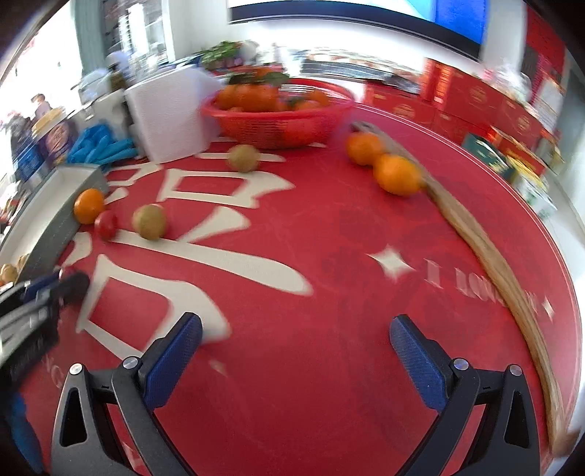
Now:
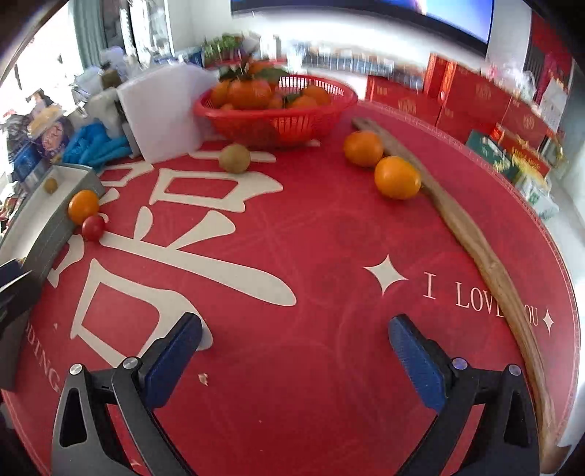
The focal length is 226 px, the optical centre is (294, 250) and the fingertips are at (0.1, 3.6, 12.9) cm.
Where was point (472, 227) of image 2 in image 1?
[470, 220]
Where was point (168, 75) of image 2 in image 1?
[175, 78]
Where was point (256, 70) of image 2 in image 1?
[262, 74]
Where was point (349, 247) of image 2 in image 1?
[354, 238]
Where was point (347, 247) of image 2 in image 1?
[352, 238]
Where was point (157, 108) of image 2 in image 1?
[165, 110]
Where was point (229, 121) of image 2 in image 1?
[237, 122]
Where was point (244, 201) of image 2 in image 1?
[253, 197]
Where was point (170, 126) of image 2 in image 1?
[179, 128]
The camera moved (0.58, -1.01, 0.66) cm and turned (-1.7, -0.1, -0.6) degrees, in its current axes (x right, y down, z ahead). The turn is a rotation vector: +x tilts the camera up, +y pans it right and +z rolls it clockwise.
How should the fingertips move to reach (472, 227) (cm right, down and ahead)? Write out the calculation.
Same point in image 1: (470, 220)
Lens distortion: too large to triangulate
Estimated depth ~ 14.2 cm
Right of the camera ~ 14.5 cm
Down from the camera ~ -1.8 cm
Offset = (right, down, depth) - fingertips = (14.5, -1.8, 14.2) - (0.1, 3.6, 12.9) = (14.4, -5.4, 1.3) cm
Is that point where the fingertips would close? no
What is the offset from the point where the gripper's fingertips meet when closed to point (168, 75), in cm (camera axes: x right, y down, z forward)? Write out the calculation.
Same point in image 1: (175, 78)
Lens distortion: too large to triangulate
Estimated depth ~ 13.6 cm
Right of the camera ~ -11.7 cm
Down from the camera ~ -16.0 cm
Offset = (right, down, depth) - fingertips = (-11.7, -16.0, 13.6) - (0.1, 3.6, 12.9) = (-11.8, -19.6, 0.7) cm
Is that point where the fingertips would close? no
